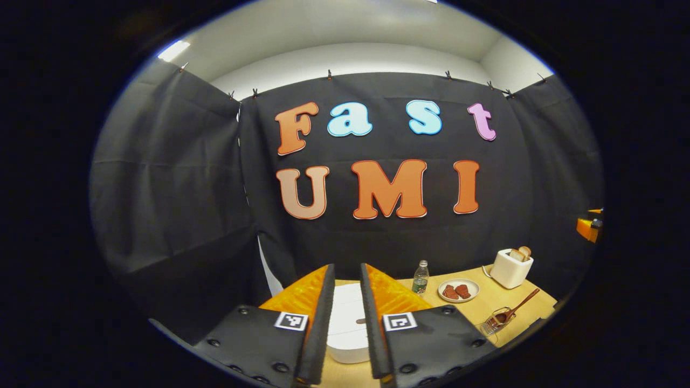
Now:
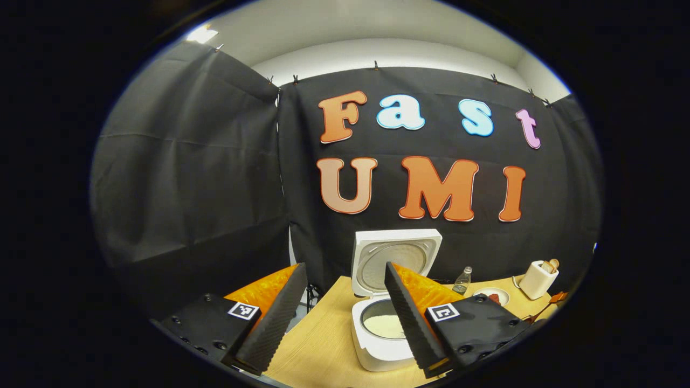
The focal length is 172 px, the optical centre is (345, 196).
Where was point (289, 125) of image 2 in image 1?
[249, 140]
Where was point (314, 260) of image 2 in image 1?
[284, 265]
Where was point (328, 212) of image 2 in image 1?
[291, 219]
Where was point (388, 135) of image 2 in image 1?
[338, 143]
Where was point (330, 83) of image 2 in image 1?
[285, 96]
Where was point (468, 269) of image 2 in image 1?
[423, 263]
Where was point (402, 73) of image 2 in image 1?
[353, 80]
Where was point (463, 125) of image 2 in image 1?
[411, 126]
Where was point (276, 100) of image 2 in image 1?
[237, 115]
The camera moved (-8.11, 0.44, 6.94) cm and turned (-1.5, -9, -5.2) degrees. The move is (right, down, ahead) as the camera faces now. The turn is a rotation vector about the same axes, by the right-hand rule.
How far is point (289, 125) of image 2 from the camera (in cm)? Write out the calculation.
In image 1: (249, 140)
Lens distortion: too large to triangulate
Estimated depth ≈ 95.2 cm
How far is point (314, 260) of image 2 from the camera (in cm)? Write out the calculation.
In image 1: (284, 265)
Lens distortion: too large to triangulate
Estimated depth ≈ 104.0 cm
